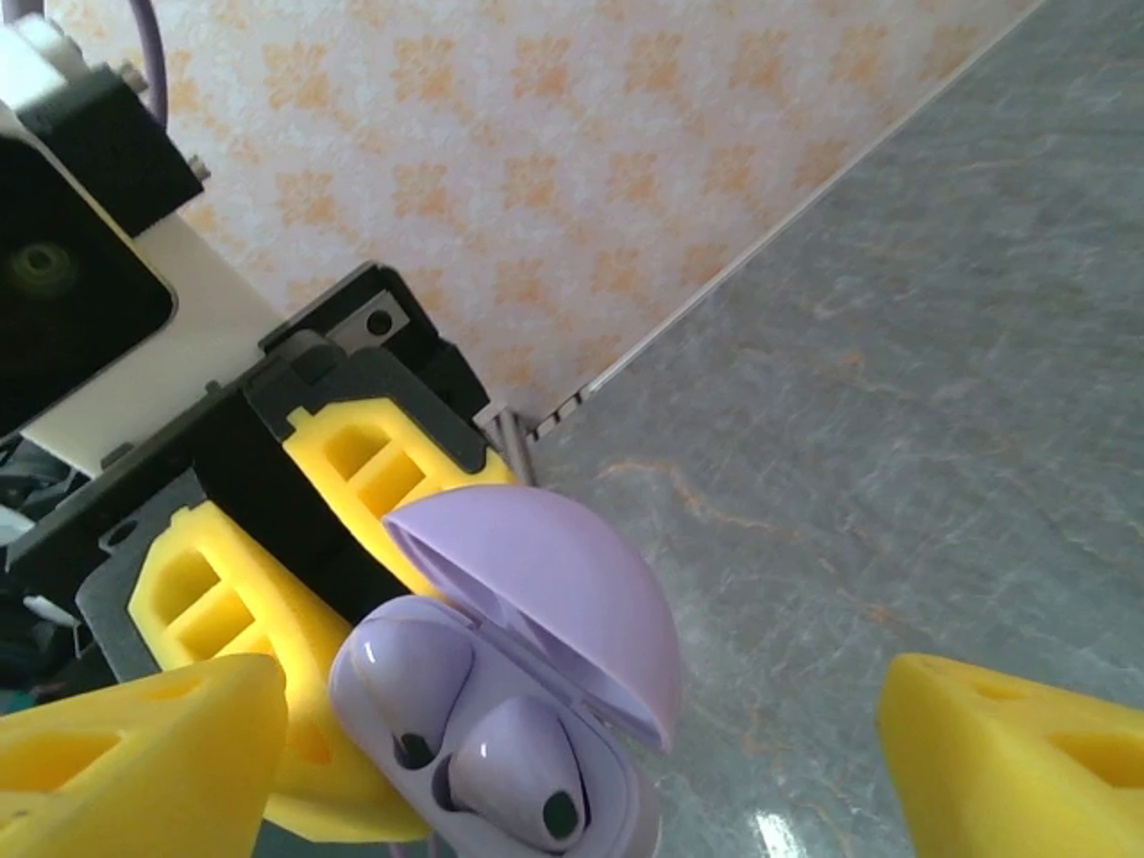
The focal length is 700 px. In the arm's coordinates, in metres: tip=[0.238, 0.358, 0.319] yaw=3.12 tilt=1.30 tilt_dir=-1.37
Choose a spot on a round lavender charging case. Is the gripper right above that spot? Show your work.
Round lavender charging case: pixel (558, 606)
Spot straight below the gripper: (581, 686)
Gap right in the picture ≈ 0.014 m (measured in the arm's xy plane; from this camera angle, the point appears left of the landing spot)
Gap up in the picture ≈ -0.002 m
Picture right, in the arm's axes = (cos(yaw), sin(yaw)) = (cos(3.12), sin(3.12)) = (-1.000, 0.022)
Picture up, in the arm's axes = (-sin(yaw), cos(yaw)) = (-0.022, -1.000)
Move = gap right × picture right + gap up × picture up = 0.014 × (-1.000, 0.022) + (-0.002) × (-0.022, -1.000) = (-0.014, 0.002) m
Goal = tip + move = (0.238, 0.358) + (-0.014, 0.002) = (0.224, 0.360) m
Length of the move = √((-0.014)² + 0.002²) = 0.014 m
Lined up (within 0.02 m)? 0.014 < 0.02, so yes
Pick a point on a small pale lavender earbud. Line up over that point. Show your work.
Small pale lavender earbud: pixel (513, 773)
Spot straight below the gripper: (581, 686)
Gap right in the picture ≈ 0.003 m
Gap up in the picture ≈ -0.015 m
Picture right, in the arm's axes = (cos(yaw), sin(yaw)) = (cos(3.12), sin(3.12)) = (-1.000, 0.022)
Picture up, in the arm's axes = (-sin(yaw), cos(yaw)) = (-0.022, -1.000)
Move = gap right × picture right + gap up × picture up = 0.003 × (-1.000, 0.022) + (-0.015) × (-0.022, -1.000) = (-0.003, 0.015) m
Goal = tip + move = (0.238, 0.358) + (-0.003, 0.015) = (0.235, 0.373) m
Length of the move = √((-0.003)² + 0.015²) = 0.015 m
Already lined up (within 0.02 m)? 0.015 < 0.02, so yes
